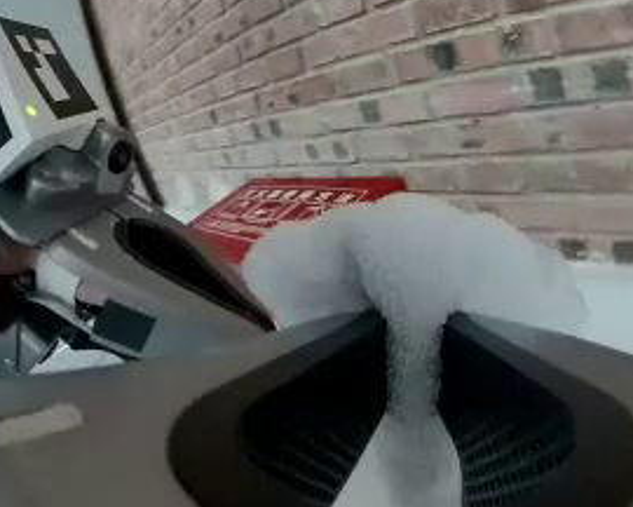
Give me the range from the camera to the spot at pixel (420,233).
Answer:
10.0 centimeters
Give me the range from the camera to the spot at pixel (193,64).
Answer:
85.1 centimeters
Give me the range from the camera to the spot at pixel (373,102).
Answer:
51.6 centimeters
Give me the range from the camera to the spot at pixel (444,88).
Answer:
41.6 centimeters
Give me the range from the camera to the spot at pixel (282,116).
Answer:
70.1 centimeters
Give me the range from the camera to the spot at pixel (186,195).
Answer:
140.0 centimeters
